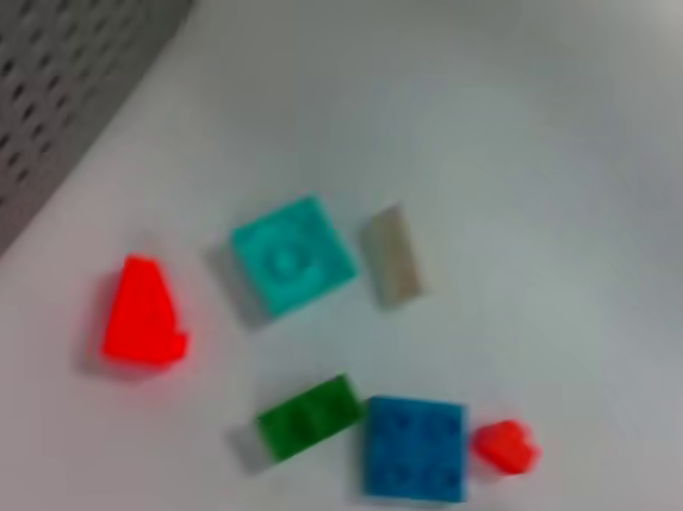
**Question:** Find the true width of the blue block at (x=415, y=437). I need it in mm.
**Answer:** Roughly 31mm

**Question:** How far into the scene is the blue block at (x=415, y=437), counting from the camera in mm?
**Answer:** Roughly 228mm

